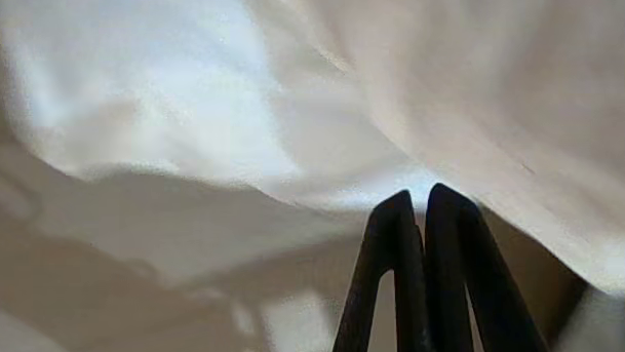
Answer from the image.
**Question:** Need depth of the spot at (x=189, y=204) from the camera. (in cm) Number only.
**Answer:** 83.5

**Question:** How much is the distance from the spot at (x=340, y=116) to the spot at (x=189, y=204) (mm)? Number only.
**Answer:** 469

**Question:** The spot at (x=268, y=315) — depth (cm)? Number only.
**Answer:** 81.2

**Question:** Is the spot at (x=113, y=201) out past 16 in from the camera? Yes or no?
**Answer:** yes

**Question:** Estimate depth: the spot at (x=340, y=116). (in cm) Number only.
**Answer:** 40.2

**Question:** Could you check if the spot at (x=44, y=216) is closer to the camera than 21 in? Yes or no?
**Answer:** no

